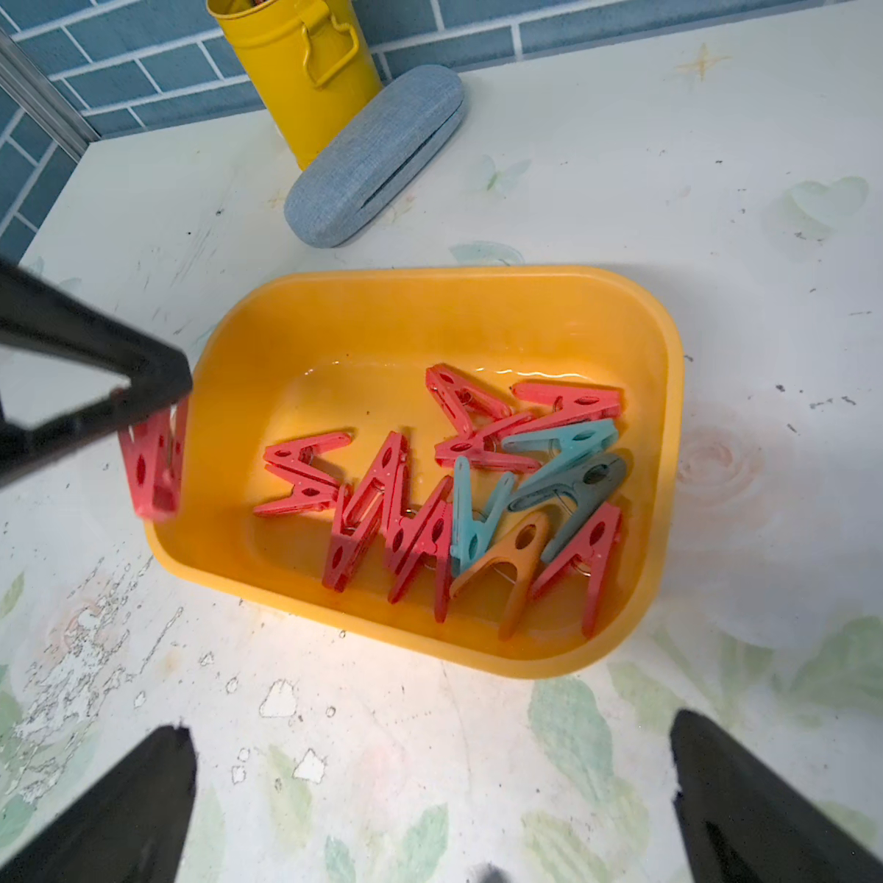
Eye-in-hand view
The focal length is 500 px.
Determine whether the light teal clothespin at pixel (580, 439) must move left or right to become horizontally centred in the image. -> left
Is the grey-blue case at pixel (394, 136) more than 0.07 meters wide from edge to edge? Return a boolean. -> false
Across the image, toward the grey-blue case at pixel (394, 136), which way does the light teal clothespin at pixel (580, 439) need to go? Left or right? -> left
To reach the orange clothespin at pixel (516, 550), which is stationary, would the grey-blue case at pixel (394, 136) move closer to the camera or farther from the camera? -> closer
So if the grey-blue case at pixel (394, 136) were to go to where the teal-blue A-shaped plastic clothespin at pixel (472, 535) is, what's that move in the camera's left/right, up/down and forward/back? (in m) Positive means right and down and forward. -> [+0.044, +0.249, -0.105]
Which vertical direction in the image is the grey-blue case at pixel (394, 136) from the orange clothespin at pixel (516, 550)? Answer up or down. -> up
